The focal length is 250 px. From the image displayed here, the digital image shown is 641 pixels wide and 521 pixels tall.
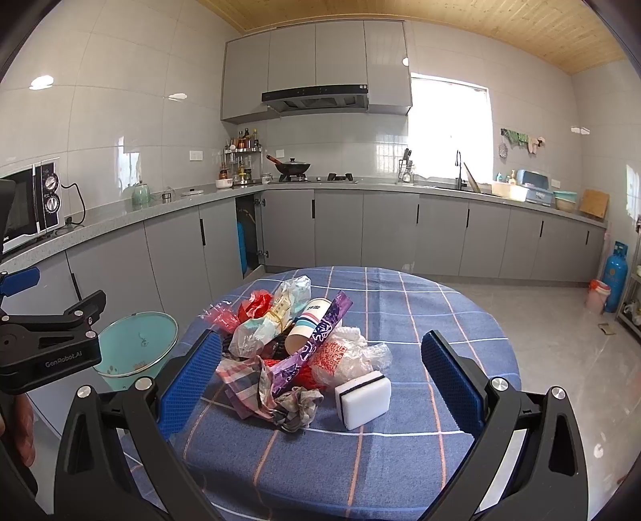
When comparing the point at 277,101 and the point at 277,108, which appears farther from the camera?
the point at 277,108

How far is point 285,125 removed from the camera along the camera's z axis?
226.7 cm

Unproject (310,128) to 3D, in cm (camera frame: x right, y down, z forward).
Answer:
(-10.3, -136.2, 223.9)

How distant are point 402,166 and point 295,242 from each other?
1.270 metres

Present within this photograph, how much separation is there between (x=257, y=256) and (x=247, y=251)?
105 mm

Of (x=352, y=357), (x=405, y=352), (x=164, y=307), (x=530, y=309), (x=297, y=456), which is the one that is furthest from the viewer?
(x=530, y=309)

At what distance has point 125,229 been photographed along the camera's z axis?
2.419 ft

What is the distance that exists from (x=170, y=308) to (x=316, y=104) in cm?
214.5

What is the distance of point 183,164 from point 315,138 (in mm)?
1301

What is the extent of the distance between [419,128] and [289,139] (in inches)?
52.15

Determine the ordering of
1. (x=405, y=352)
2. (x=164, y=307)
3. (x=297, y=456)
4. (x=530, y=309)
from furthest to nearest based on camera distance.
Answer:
(x=530, y=309)
(x=164, y=307)
(x=405, y=352)
(x=297, y=456)

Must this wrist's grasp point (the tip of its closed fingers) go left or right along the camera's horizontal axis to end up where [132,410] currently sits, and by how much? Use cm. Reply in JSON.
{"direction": "left", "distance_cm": 5.6}

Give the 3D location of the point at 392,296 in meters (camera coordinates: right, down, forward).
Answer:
(0.158, 0.075, 0.534)

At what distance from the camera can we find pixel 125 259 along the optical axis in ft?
2.444

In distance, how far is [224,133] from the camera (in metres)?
2.161

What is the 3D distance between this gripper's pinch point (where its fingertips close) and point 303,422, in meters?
0.140

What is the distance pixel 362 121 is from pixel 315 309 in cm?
233.6

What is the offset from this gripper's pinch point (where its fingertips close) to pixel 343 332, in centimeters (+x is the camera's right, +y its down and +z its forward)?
(2.8, 5.2, 17.8)

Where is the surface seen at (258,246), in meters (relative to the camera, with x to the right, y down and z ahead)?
(-0.550, -0.148, 2.142)

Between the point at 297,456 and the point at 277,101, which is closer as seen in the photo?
the point at 297,456

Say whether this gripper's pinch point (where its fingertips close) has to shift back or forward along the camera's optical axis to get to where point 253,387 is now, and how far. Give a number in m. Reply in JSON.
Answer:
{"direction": "forward", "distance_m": 0.117}

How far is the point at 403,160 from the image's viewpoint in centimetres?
217.5

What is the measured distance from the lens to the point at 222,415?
0.784 ft

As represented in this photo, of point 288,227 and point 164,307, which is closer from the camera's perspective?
point 164,307

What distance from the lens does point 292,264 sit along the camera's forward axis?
7.060ft

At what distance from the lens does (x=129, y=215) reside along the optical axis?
0.729 m

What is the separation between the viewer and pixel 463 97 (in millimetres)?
1846
